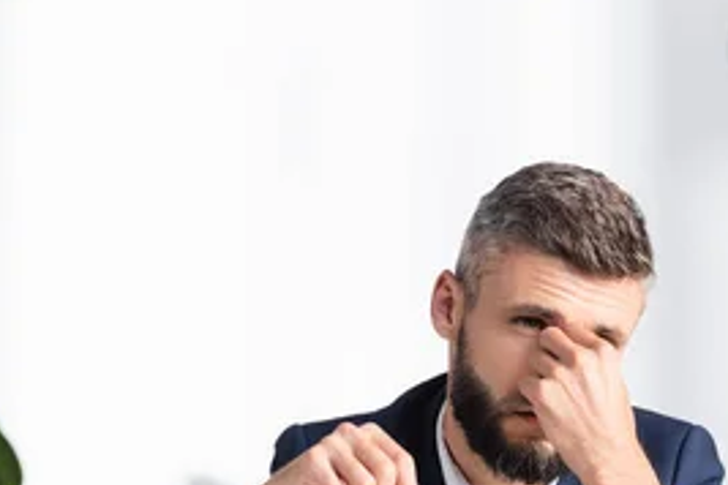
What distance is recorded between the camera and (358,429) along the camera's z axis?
2124 millimetres

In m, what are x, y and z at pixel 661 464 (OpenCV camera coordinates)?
(0.30, 0.22, 2.50)

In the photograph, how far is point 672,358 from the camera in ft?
15.5

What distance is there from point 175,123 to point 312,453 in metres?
2.41

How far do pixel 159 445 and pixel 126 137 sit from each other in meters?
0.54

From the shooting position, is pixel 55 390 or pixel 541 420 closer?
pixel 541 420

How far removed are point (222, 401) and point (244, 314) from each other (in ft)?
0.53

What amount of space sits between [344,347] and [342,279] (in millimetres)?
124

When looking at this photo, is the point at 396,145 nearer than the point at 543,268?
No

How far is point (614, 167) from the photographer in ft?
15.6

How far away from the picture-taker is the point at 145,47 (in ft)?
14.6

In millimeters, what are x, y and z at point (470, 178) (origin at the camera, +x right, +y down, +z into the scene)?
(197, -119, 4655)

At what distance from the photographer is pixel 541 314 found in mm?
2380

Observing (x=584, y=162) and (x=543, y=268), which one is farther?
(x=584, y=162)

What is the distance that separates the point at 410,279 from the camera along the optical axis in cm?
462

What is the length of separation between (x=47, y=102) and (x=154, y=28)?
24 centimetres

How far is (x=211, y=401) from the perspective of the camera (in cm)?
447

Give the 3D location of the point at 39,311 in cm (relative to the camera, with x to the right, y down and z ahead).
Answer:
(-56, 12, 437)

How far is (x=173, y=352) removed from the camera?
4449 millimetres

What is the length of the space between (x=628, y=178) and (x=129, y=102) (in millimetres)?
966

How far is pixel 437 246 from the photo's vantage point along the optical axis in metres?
4.63
